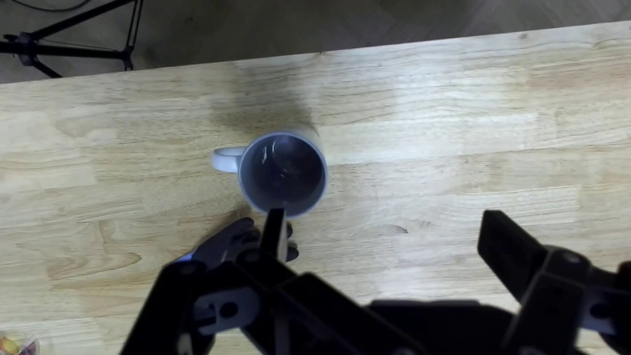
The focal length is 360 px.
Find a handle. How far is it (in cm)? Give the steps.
Pixel: (227, 156)
Edges: (211, 159), (240, 159)
Size in the image = 240 − 211 = 29 px
Physical size ≈ 3.0 cm
Distance from the camera = focal length × physical size / size in the image = 360 × 3.0 / 29 = 37.2 cm
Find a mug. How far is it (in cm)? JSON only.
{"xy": [279, 165], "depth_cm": 45.6}
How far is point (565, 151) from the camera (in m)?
0.45
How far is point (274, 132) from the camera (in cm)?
32.4
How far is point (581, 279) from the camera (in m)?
0.10
